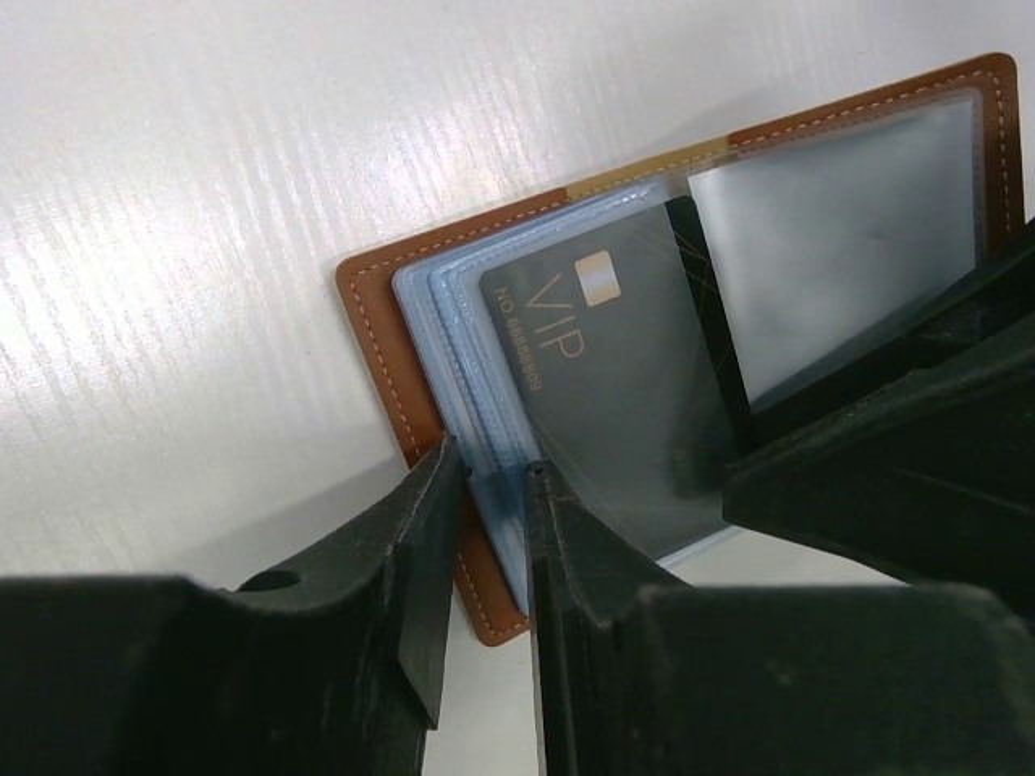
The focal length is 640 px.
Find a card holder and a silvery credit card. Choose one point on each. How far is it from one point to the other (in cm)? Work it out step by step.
Card holder: pixel (987, 81), depth ≈ 15.0 cm
Silvery credit card: pixel (594, 314), depth ≈ 14.6 cm
Difference in the image plane ≈ 11.1 cm
Depth difference = 15.0 - 14.6 = 0.4 cm
Straight-line distance = √(difference in the image plane² + depth difference²) = √(11.1² + 0.4²) = 11.1 cm
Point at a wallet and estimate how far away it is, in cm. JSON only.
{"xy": [749, 168], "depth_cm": 14.8}
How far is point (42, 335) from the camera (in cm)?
12.5
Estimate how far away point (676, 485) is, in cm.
15.9
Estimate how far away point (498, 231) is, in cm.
15.1
